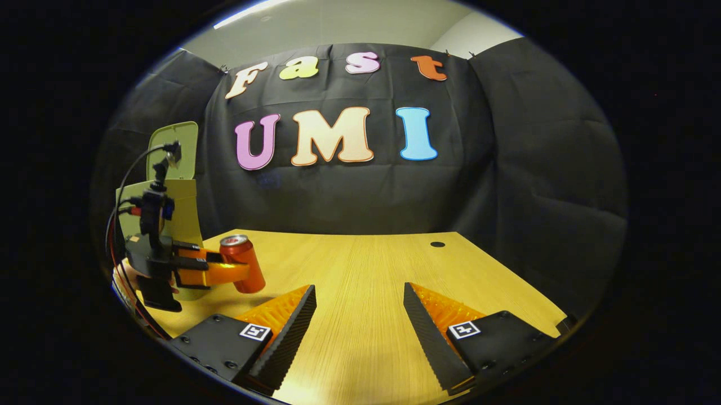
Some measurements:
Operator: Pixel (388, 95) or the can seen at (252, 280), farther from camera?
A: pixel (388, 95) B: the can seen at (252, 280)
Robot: A: pixel (388, 95)
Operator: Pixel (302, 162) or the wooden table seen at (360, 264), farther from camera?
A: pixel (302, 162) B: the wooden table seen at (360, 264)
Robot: A: pixel (302, 162)
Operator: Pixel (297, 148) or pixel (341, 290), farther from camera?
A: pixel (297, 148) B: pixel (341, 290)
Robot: A: pixel (297, 148)
